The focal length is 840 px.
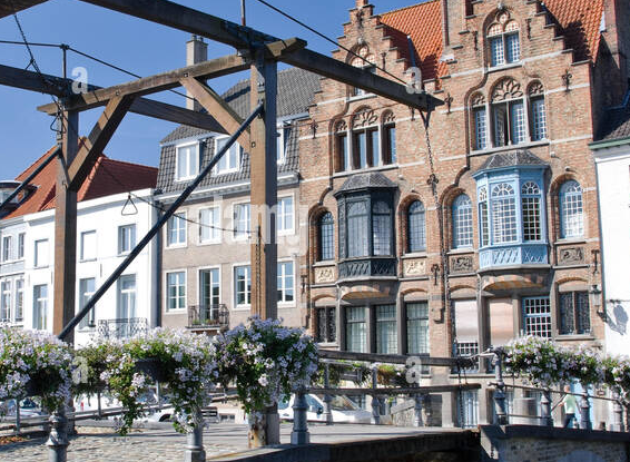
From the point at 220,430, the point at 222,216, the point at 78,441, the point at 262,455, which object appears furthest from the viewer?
the point at 222,216

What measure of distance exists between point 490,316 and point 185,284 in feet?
39.0

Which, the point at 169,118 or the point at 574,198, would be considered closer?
the point at 169,118

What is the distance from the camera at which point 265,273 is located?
9239mm

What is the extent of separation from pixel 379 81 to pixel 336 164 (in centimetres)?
1914

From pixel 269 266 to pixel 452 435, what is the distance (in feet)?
21.6

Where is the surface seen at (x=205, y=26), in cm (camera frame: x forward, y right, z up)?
(883, -116, 214)

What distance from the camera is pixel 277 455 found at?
9.58 metres

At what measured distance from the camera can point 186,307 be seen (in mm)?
31773

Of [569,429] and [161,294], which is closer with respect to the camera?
[569,429]

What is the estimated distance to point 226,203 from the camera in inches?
1241

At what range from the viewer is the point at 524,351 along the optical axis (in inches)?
676

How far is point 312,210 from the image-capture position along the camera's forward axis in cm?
2992

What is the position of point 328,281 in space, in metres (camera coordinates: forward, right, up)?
(29.31, 0.45, -1.77)

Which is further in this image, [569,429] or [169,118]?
[569,429]

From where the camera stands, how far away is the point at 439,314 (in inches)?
1060

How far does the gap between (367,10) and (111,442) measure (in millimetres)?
21154

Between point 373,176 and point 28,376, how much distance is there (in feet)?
74.9

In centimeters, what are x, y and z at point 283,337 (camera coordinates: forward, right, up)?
(871, -34, -112)

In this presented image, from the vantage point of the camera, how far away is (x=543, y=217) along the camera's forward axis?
86.3 feet

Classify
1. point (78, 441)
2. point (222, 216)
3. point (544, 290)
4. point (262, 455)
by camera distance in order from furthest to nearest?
1. point (222, 216)
2. point (544, 290)
3. point (78, 441)
4. point (262, 455)

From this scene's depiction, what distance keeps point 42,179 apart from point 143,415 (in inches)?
1390

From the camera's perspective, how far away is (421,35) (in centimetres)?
3151
